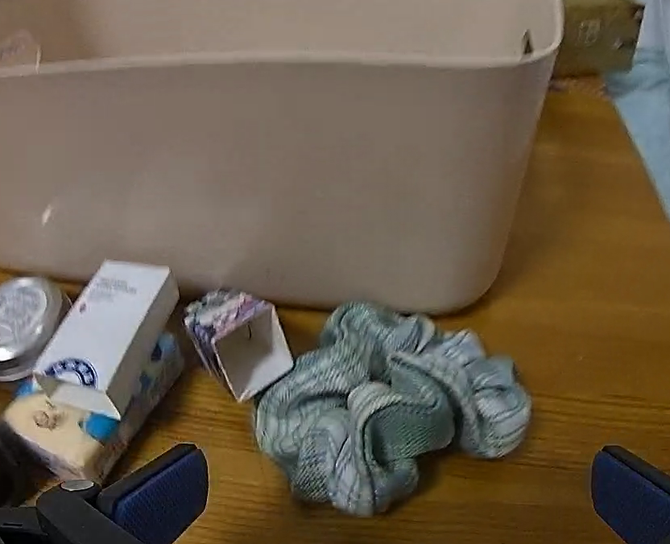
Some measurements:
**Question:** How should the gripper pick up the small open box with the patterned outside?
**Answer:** Gently, by its sides, without crushing it

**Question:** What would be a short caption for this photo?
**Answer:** Small items beside a storage bin

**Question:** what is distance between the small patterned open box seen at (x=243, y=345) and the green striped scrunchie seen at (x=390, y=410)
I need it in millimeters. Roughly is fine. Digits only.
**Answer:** 65

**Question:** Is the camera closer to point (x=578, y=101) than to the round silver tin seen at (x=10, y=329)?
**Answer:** no

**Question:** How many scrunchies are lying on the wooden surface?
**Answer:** One

